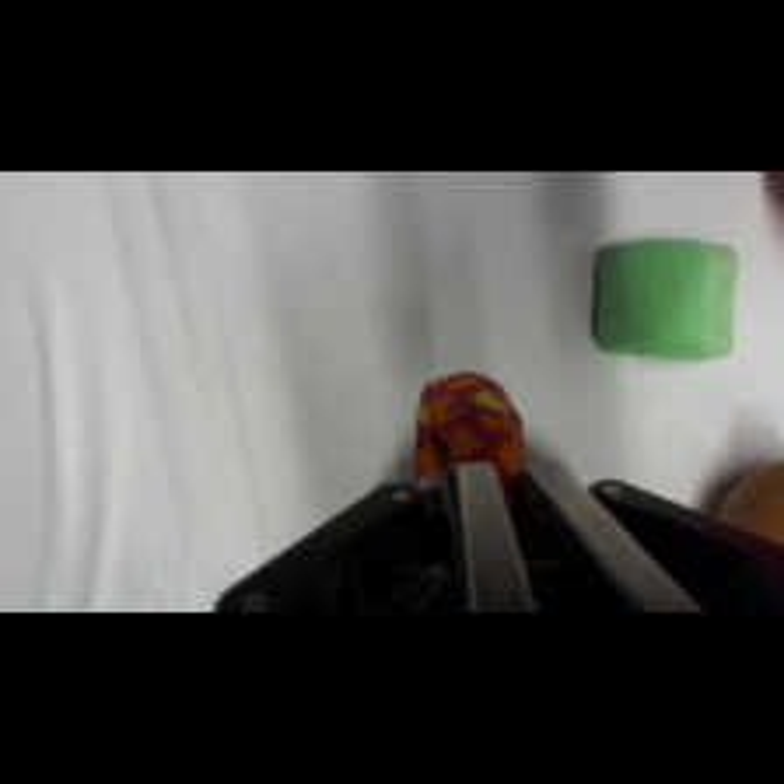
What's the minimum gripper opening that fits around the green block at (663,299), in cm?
The green block at (663,299): about 9.9 centimetres.
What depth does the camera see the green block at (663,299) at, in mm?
Close to 292 millimetres.
